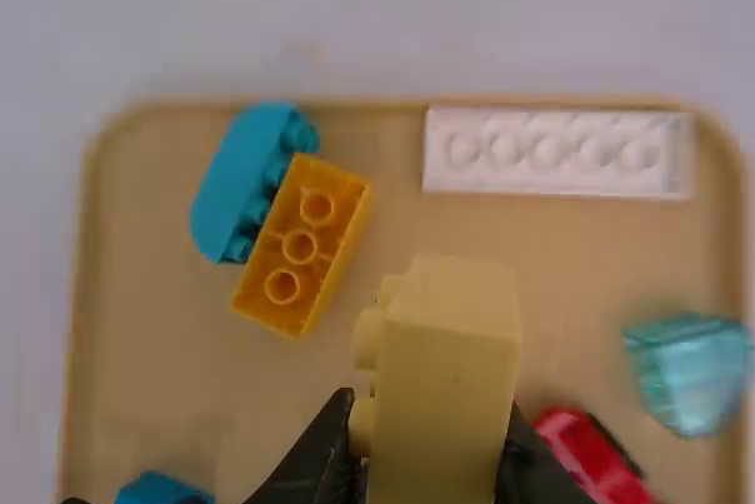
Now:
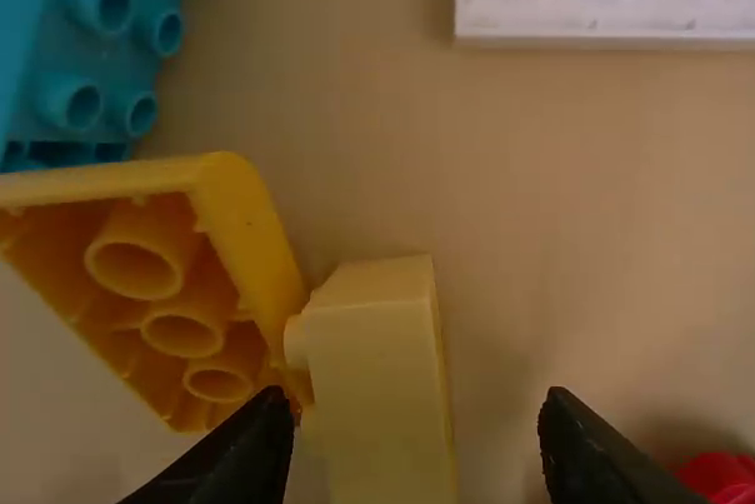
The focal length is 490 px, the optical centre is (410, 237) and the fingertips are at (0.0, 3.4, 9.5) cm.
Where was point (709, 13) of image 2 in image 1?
[537, 181]
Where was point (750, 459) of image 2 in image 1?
[581, 412]
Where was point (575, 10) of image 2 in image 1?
[477, 179]
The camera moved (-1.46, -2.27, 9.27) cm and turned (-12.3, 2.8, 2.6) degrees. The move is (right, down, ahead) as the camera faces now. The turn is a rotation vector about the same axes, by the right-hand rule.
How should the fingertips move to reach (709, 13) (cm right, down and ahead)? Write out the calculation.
Same point in image 1: (537, 181)
Lens distortion: small
Without the rotation = (537, 181) rotated by (12.3, -2.8, -2.6) degrees = (512, 66)
Shift in x = 512 - 709 = -197 px
Pixels from centre = 512 - 410 = 102 px
Depth = (focal length · move right - pixels from centre · move ahead) / shift = (490 · (-1.46) - 102 · 9.27) / (-197) = (-715.4 - 945.54) / (-197) = -1660.94 / (-197) = 8.4 cm
Right of the camera = (x - centre x) · depth / focal length = (709 - 410) · 8.4 / 490 = 5.1 cm
Down from the camera = (y - centre y) · depth / focal length = (13 - 237) · 8.4 / 490 = -3.8 cm
Offset = (right, down, depth) - fingertips = (5.1, -3.8, 8.4) - (0.0, 3.4, 9.5) = (5.1, -7.2, -1.1) cm
If I closed now, would that point be between the fingertips? no
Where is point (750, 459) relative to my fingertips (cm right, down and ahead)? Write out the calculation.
Same point in image 1: (581, 412)
Lens distortion: small
Without the rotation = (581, 412) rotated by (12.3, -2.8, -2.6) degrees = (552, 292)
Shift in x = 552 - 750 = -198 px
Pixels from centre = 552 - 410 = 142 px
Depth = (focal length · move right - pixels from centre · move ahead) / shift = (490 · (-1.46) - 142 · 9.27) / (-198) = (-715.4 - 1316.34) / (-198) = -2031.74 / (-198) = 10.3 cm
Right of the camera = (x - centre x) · depth / focal length = (750 - 410) · 10.3 / 490 = 7.1 cm
Down from the camera = (y - centre y) · depth / focal length = (459 - 237) · 10.3 / 490 = 4.7 cm
Offset = (right, down, depth) - fingertips = (7.1, 4.7, 10.3) - (0.0, 3.4, 9.5) = (7.1, 1.3, 0.8) cm
If I closed now, would that point be between the fingertips? no
